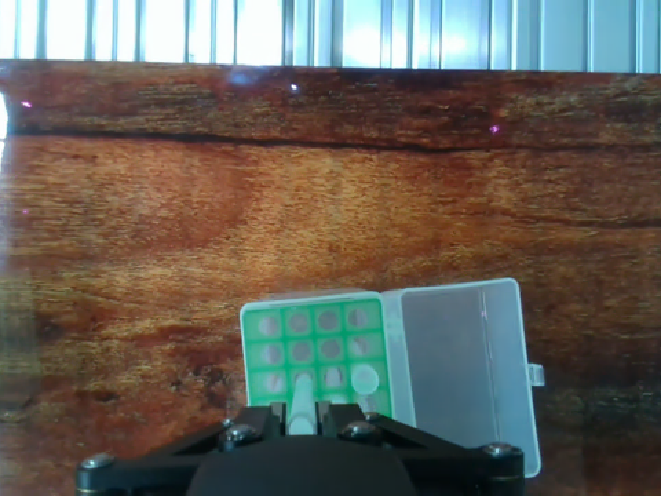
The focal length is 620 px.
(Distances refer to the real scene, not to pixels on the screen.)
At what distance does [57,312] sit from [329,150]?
25.5cm

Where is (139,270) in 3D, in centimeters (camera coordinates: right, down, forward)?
(-15.4, 1.8, 49.8)

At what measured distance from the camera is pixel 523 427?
1.379 ft

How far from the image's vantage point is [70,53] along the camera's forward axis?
0.499 metres

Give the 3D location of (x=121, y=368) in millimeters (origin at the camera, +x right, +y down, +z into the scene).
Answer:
(-168, 97, 497)

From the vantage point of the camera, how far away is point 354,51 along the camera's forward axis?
50.7cm

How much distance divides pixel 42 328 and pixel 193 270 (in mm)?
130

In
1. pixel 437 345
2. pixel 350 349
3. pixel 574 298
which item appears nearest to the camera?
pixel 350 349

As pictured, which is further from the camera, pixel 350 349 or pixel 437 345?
pixel 437 345

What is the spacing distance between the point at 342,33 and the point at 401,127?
0.091m

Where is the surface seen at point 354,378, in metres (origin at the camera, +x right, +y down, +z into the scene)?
(0.014, 0.075, 0.361)

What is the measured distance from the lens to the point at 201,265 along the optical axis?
50.0cm

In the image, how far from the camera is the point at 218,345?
500mm

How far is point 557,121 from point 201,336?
33.5cm

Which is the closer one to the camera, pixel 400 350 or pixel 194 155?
pixel 400 350

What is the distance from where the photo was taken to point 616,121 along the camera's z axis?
0.511 m

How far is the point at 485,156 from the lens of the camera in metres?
0.507

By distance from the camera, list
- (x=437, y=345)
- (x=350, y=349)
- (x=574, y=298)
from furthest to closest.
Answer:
(x=574, y=298), (x=437, y=345), (x=350, y=349)

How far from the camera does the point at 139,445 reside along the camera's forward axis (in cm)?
49.7

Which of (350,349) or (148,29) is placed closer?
(350,349)

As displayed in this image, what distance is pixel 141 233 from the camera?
0.498 metres

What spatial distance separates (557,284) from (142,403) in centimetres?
34.6

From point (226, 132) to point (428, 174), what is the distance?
0.167 metres
